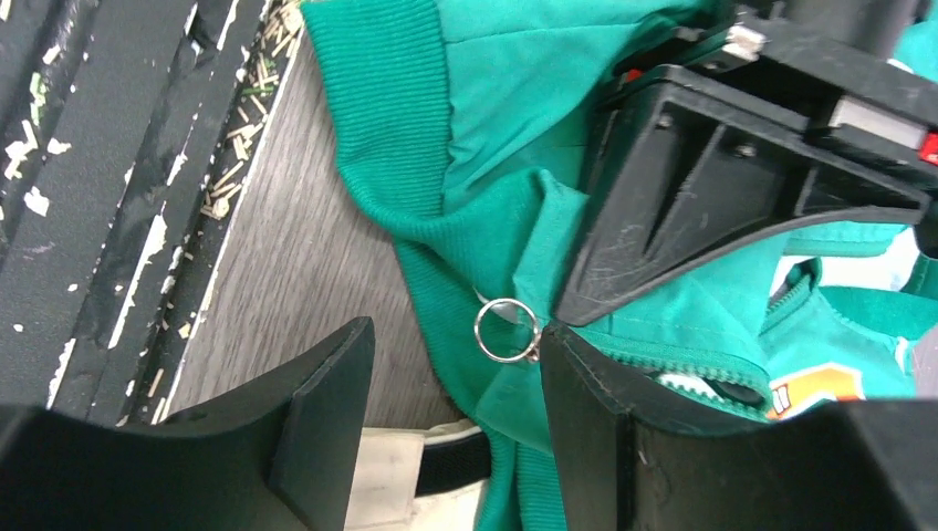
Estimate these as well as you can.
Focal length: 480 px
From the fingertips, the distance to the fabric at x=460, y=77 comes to 81 mm.
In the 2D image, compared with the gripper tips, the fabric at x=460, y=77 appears higher.
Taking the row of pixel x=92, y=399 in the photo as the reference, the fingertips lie above it.
